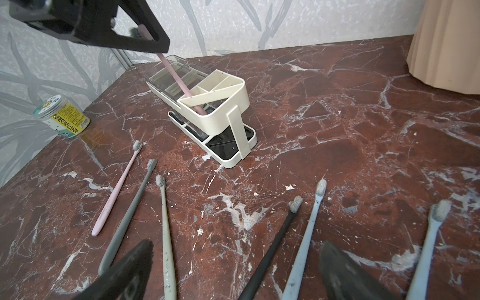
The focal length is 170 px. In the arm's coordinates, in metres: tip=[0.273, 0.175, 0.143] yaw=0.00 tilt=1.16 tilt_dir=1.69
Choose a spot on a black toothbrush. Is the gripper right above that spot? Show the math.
Black toothbrush: pixel (273, 247)
Going straight down, the gripper lands at: (265, 273)
Error right in the image ≈ 0.012 m
Error up in the image ≈ 0.026 m
Image right, in the arm's axes = (cos(yaw), sin(yaw)) = (cos(0.00), sin(0.00)) = (1.000, 0.000)
Image up, in the arm's axes = (-sin(yaw), cos(yaw)) = (0.000, 1.000)
Move = error right × image right + error up × image up = 0.012 × (1.000, 0.000) + 0.026 × (0.000, 1.000) = (0.012, 0.026) m
Target = tip + move = (0.273, 0.175) + (0.012, 0.026) = (0.285, 0.201) m
Length of the move = √(0.012² + 0.026²) = 0.029 m
Lined up (within 0.02 m)? 0.029 ≥ 0.02, so no
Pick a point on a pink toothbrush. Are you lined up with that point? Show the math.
Pink toothbrush: pixel (183, 86)
Going straight down, the gripper lands at: (265, 273)
Error right in the image ≈ -0.077 m
Error up in the image ≈ 0.193 m
Image right, in the arm's axes = (cos(yaw), sin(yaw)) = (cos(0.00), sin(0.00)) = (1.000, 0.000)
Image up, in the arm's axes = (-sin(yaw), cos(yaw)) = (0.000, 1.000)
Move = error right × image right + error up × image up = -0.077 × (1.000, 0.000) + 0.193 × (0.000, 1.000) = (-0.077, 0.193) m
Target = tip + move = (0.273, 0.175) + (-0.077, 0.193) = (0.196, 0.368) m
Length of the move = √((-0.077)² + 0.193²) = 0.208 m
Lined up (within 0.02 m)? 0.208 ≥ 0.02, so no
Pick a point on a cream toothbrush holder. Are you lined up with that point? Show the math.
Cream toothbrush holder: pixel (234, 104)
Going straight down, the gripper lands at: (265, 273)
Error right in the image ≈ -0.011 m
Error up in the image ≈ 0.167 m
Image right, in the arm's axes = (cos(yaw), sin(yaw)) = (cos(0.00), sin(0.00)) = (1.000, 0.000)
Image up, in the arm's axes = (-sin(yaw), cos(yaw)) = (0.000, 1.000)
Move = error right × image right + error up × image up = -0.011 × (1.000, 0.000) + 0.167 × (0.000, 1.000) = (-0.011, 0.167) m
Target = tip + move = (0.273, 0.175) + (-0.011, 0.167) = (0.262, 0.342) m
Length of the move = √((-0.011)² + 0.167²) = 0.167 m
Lined up (within 0.02 m)? 0.167 ≥ 0.02, so no
